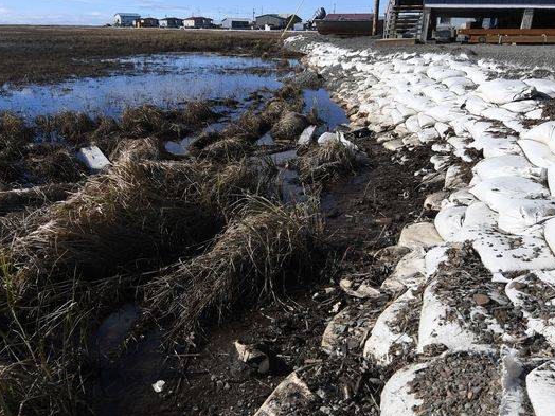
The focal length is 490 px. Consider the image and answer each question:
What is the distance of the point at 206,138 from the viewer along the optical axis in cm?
766

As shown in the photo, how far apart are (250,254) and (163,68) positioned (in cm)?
1642

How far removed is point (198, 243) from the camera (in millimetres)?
3996

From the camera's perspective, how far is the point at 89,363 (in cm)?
279

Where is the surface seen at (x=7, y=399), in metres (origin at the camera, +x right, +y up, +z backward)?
(-1.22, -0.86, -2.15)

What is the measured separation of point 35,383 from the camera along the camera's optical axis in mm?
2248

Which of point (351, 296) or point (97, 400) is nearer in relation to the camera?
point (97, 400)

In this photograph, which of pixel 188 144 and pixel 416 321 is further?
pixel 188 144

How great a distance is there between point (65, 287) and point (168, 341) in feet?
2.73

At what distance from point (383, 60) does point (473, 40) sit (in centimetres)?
719

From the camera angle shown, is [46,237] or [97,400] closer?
[97,400]

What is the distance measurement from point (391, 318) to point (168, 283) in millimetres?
1541

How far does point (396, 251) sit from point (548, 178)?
1.40 metres

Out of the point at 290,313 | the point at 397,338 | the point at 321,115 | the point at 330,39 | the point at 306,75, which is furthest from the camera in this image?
the point at 330,39

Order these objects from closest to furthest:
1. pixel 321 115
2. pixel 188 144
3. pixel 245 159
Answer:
pixel 245 159
pixel 188 144
pixel 321 115

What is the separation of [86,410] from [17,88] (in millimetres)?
12289

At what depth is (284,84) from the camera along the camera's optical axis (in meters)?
13.2

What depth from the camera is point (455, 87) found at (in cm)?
732

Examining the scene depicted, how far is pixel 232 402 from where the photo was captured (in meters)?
2.55

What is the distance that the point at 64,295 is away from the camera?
314 cm

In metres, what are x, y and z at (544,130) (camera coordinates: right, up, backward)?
(2.44, 0.72, -4.60)

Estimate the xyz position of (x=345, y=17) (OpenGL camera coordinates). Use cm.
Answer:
(521, 1491, -3804)

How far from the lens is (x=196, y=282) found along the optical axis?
3.33 metres
